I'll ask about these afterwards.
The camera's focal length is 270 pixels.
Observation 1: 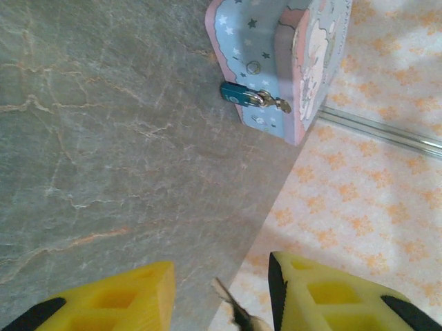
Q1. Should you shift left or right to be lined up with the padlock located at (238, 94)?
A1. right

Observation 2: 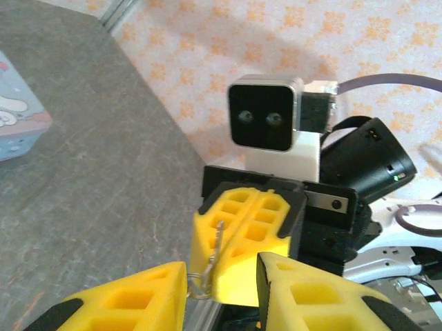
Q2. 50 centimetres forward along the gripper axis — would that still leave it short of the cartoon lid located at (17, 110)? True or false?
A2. False

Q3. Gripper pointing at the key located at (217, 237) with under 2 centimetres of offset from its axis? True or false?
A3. True

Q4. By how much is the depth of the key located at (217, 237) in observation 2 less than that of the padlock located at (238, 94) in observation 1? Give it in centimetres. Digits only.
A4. 14.0

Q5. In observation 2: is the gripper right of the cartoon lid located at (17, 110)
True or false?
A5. True

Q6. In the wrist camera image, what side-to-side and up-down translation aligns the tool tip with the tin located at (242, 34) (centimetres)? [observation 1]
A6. 1.5 to the right and 7.2 up

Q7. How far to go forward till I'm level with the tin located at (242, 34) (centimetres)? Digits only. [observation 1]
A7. 15.2

